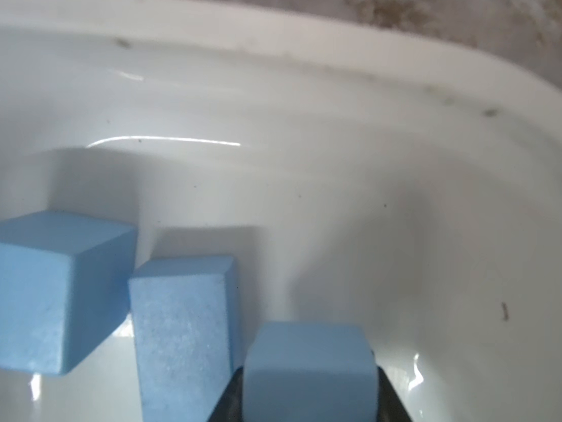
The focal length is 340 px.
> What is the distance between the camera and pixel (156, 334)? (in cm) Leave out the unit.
10
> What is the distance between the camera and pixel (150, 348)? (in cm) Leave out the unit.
10
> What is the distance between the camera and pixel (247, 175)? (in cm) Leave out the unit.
11
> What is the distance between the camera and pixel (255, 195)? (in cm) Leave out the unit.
11
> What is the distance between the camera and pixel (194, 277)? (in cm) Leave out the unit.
10
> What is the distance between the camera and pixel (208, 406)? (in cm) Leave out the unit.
11
